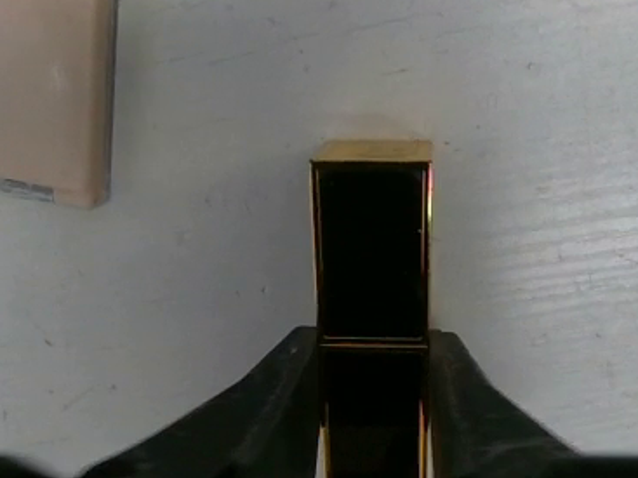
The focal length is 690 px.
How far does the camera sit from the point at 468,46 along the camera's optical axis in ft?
0.45

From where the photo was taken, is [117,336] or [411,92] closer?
[411,92]

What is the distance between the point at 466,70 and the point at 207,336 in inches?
3.33

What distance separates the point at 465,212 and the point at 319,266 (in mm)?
36

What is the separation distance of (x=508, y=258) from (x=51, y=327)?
10.9 cm

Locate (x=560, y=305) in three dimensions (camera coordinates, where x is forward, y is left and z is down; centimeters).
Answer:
(14.9, -5.5, 1.5)

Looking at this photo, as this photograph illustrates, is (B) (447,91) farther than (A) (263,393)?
Yes

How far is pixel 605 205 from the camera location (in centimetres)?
14.2

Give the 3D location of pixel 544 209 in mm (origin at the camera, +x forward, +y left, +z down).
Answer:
(144, -49, -6)

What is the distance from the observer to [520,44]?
13.6 cm

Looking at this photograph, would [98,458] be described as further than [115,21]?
Yes

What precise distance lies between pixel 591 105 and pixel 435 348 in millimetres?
60

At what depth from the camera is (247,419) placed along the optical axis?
3.67 inches

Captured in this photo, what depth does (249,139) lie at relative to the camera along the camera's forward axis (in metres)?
0.15

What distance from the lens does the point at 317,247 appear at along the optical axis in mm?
133

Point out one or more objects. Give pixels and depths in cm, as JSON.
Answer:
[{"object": "small dark-gold tube", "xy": [372, 245], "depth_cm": 13.0}]

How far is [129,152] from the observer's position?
0.15m

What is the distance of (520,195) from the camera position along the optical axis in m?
0.14
